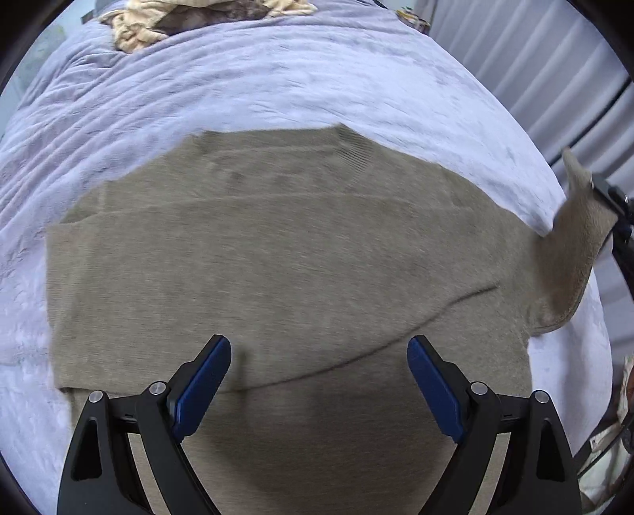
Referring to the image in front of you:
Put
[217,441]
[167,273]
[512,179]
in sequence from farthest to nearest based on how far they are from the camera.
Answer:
1. [512,179]
2. [167,273]
3. [217,441]

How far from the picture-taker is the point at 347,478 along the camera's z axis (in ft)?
0.38

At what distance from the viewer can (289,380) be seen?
14.0 cm

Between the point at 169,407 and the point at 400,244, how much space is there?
0.18 meters

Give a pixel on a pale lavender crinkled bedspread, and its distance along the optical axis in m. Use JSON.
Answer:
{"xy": [277, 79], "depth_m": 0.248}

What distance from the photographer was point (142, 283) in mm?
145

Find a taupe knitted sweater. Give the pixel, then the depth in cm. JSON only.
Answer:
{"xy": [277, 258], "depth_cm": 16.7}

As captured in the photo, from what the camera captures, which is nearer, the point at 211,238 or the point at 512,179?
the point at 211,238

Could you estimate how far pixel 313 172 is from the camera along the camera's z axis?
196 mm

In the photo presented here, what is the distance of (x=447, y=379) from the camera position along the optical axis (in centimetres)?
7.9

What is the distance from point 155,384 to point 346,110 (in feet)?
0.97

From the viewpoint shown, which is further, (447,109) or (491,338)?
(447,109)

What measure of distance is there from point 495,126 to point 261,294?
1.624 feet

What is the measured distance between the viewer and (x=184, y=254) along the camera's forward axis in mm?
157

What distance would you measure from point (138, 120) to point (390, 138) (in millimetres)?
295

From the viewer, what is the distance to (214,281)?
0.15m

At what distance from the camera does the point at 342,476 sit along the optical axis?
4.55 inches

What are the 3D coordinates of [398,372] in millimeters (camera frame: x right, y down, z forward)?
(54, 70, 149)

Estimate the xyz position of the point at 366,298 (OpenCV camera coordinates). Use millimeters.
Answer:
(33, 21, 166)
